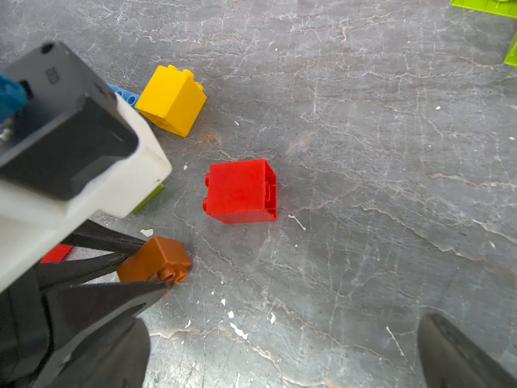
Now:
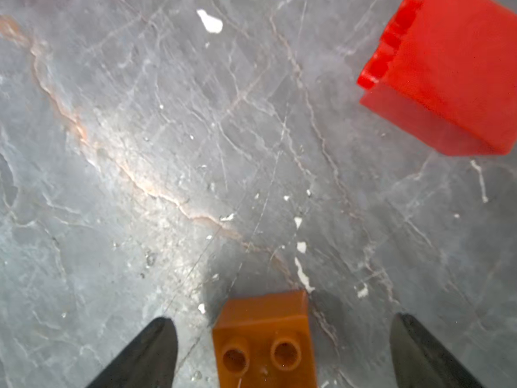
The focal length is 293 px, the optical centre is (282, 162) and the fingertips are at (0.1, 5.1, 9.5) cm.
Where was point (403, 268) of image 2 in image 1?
[285, 290]
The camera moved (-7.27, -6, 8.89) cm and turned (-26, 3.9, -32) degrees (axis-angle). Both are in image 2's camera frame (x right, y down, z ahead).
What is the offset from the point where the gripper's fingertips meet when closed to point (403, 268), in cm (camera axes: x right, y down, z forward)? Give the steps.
In image 1: (285, 290)
Lens distortion: small
Without the rotation = (285, 290) rotated by (26, -3.9, 32) degrees = (238, 135)
Shift in x = 238 - 403 = -165 px
Pixels from centre = 238 - 282 = -44 px
Depth = (focal length · move right - pixels from centre · move ahead) / shift = (293 · (-7.27) - (-44) · 8.89) / (-165) = (-2130.11 - (-391.16)) / (-165) = -1738.95 / (-165) = 10.5 cm
Right of the camera ≈ 4.3 cm
Down from the camera ≈ 3.5 cm
From the fingertips = (right, down, depth) - fingertips = (4.3, 3.5, 10.5) - (0.1, 5.1, 9.5) = (4.2, -1.6, 1.0) cm
Between the fingers? no
